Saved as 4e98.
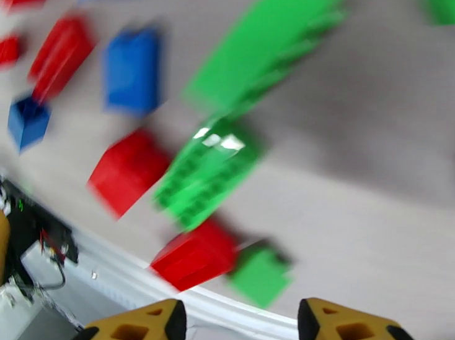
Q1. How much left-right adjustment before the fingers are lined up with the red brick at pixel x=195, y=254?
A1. left 33 mm

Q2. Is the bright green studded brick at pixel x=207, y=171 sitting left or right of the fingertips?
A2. left

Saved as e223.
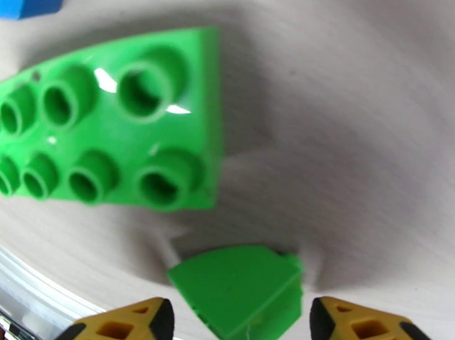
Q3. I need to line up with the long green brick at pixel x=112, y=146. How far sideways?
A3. left 25 mm

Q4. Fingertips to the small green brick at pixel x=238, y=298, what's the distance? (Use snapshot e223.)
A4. 32 mm

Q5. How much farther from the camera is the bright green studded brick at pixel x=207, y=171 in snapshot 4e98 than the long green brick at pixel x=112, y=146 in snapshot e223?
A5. 80 mm

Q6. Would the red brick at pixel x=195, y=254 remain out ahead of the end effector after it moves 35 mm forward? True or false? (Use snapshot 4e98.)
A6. true

